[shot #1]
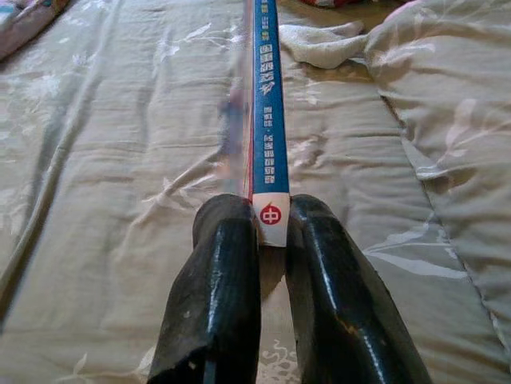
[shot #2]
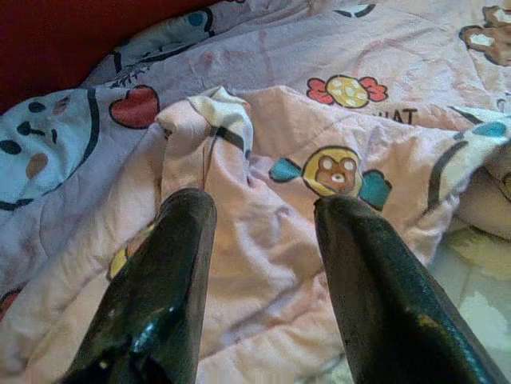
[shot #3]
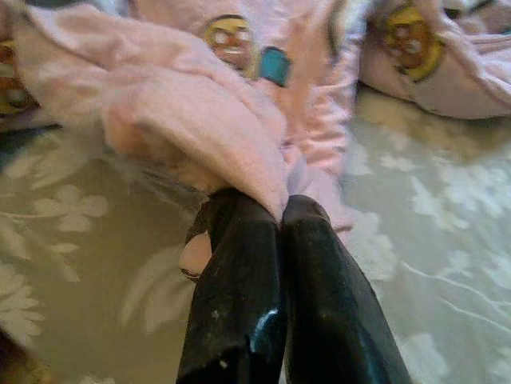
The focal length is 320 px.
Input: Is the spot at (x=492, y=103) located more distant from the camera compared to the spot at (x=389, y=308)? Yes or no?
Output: Yes.
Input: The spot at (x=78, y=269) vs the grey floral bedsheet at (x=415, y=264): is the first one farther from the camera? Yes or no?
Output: No.
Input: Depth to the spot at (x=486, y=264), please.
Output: 29.9 centimeters.
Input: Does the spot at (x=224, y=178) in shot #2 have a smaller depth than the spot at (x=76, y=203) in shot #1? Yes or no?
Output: Yes.
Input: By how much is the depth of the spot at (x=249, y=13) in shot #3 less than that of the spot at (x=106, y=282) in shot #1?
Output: 5.4 centimeters.
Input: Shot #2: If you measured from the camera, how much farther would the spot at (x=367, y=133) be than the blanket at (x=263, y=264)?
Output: 7.0 centimeters.
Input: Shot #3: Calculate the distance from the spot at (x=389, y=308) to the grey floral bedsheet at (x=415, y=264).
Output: 5.0 centimeters.
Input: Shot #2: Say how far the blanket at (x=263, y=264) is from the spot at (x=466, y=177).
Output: 19.5 centimeters.
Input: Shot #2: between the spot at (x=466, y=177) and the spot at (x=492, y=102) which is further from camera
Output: The spot at (x=492, y=102).
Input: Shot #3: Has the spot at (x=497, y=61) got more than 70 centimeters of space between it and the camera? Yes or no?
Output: No.
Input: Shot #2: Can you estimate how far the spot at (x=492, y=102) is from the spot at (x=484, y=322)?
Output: 30.4 centimeters.
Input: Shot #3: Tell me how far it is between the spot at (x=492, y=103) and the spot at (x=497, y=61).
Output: 5.7 centimeters.
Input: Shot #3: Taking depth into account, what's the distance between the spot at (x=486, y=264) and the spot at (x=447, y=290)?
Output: 5.3 centimeters.
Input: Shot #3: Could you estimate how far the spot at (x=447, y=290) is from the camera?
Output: 28.4 centimeters.
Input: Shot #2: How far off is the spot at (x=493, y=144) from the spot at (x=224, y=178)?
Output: 24.0 centimeters.
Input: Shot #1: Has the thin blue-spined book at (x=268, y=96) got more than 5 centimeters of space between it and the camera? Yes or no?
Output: Yes.
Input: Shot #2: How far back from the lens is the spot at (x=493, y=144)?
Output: 27.7 centimeters.
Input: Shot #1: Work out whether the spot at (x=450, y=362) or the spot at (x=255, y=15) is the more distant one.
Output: The spot at (x=450, y=362).
